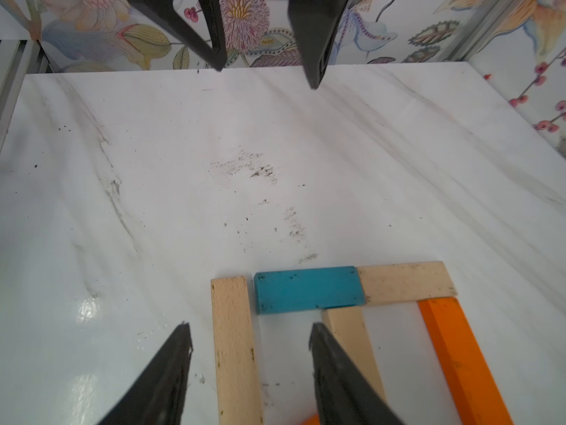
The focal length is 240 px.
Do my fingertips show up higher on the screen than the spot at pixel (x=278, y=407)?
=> Yes.
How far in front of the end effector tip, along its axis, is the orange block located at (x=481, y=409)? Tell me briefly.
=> Approximately 3.0 cm.
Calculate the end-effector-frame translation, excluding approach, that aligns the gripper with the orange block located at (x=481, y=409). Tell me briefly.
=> 16.8 cm right and 11.3 cm down, then it's aligned.
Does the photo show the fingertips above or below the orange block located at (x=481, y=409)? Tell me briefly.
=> The fingertips appear above the orange block located at (x=481, y=409) in the photo.
